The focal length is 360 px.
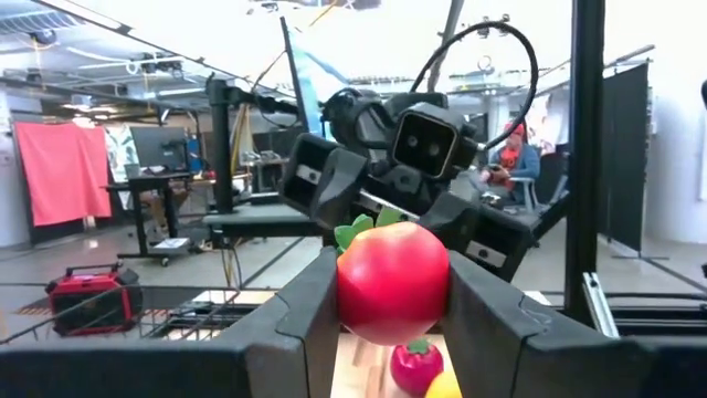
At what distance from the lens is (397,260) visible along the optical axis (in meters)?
0.085

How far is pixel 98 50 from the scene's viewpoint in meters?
4.723

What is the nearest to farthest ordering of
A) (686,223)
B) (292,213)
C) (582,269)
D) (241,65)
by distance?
(582,269)
(292,213)
(686,223)
(241,65)

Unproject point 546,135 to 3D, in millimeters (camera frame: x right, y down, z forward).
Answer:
(2208, -778, 4143)

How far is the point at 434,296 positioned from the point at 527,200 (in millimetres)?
4091

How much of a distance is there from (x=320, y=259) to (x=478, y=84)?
16.349ft

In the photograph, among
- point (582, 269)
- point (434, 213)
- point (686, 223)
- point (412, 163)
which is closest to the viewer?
point (434, 213)

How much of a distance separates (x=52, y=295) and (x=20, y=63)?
12.846 feet

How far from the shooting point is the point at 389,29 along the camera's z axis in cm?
416.0

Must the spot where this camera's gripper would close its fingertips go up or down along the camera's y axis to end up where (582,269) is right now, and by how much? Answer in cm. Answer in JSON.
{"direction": "down", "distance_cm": 8.6}

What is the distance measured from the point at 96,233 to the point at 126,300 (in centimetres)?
341.9

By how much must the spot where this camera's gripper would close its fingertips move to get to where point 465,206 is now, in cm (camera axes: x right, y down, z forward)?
(6.1, -1.7, 12.3)

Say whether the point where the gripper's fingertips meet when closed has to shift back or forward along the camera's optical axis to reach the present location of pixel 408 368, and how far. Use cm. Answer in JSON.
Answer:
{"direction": "forward", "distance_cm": 34.0}

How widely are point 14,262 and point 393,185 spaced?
208.50 inches

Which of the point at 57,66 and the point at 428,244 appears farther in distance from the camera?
the point at 57,66

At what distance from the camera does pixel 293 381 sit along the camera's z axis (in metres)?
0.056

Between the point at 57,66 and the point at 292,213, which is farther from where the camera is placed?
the point at 57,66

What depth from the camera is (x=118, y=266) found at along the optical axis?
2553 mm

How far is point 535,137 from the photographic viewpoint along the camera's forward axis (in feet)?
13.768

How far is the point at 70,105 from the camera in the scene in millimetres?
4803

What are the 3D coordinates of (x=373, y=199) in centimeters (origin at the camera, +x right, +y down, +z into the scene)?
(1.3, -0.2, 26.4)

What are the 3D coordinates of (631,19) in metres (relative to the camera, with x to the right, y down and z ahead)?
(2.756, -1.835, 3.554)

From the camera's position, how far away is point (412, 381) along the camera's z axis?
44.6cm

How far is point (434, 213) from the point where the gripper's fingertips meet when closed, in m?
0.128

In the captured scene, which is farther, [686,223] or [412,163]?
[686,223]

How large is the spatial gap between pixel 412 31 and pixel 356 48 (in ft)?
2.253

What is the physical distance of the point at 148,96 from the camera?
4.938 metres
